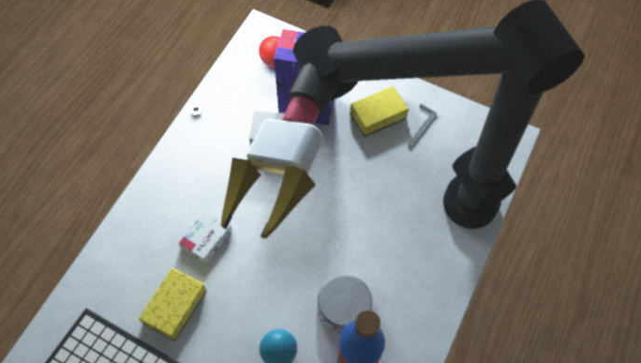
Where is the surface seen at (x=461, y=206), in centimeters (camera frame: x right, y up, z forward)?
(23.0, -4.1, 109.0)

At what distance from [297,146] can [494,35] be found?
275 millimetres

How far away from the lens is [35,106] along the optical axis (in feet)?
6.885

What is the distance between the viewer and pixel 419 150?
1178 mm

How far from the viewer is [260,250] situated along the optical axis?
3.568 ft

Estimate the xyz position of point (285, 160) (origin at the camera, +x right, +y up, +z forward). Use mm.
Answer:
(-44, 26, 854)

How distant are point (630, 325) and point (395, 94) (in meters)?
1.091

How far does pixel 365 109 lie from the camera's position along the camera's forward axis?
1176 millimetres

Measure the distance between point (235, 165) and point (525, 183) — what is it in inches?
52.41

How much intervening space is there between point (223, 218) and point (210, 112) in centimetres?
38.9

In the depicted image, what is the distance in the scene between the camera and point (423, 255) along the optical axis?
3.568 ft

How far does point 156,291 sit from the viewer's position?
1.054m

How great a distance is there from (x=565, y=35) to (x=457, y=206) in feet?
1.395

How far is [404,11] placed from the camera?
229.7 centimetres

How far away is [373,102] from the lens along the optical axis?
1183 mm

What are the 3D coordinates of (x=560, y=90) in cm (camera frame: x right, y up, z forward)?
(77.8, 29.5, 216.0)

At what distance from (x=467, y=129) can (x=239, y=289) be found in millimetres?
491

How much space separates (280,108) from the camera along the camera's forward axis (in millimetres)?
1177
